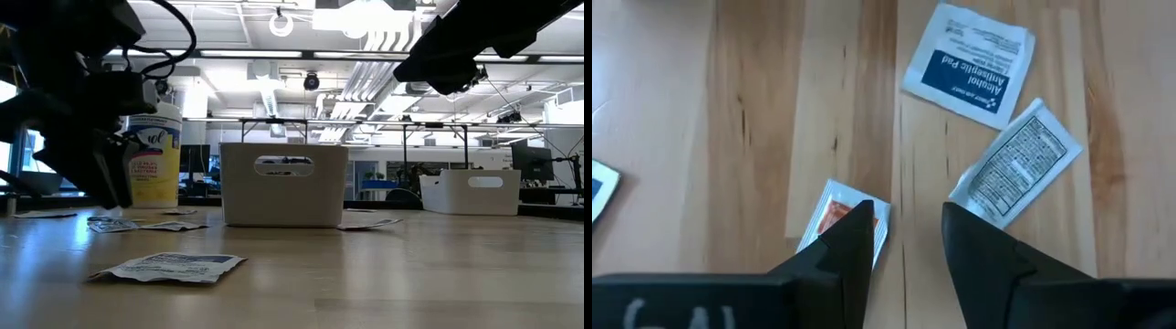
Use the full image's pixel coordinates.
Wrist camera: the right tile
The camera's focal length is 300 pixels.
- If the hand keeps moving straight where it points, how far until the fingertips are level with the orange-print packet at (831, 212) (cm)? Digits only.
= 1.5
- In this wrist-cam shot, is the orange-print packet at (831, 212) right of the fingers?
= No
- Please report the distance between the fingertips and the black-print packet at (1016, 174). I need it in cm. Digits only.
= 5.2
